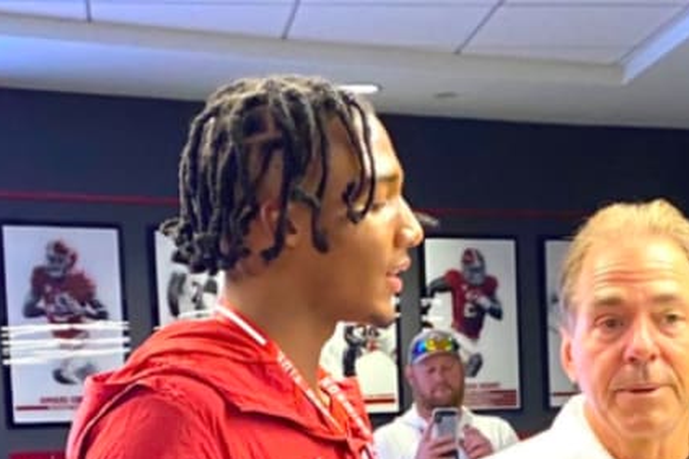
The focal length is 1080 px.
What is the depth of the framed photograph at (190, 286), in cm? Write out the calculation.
Edge pixels: (158, 229), (158, 327)
Physical size ≈ 36.8 cm
Size in the image = 327 - 229 = 98 px
Depth = focal length × physical size / size in the image = 1080 × 36.8 / 98 = 405.6 cm
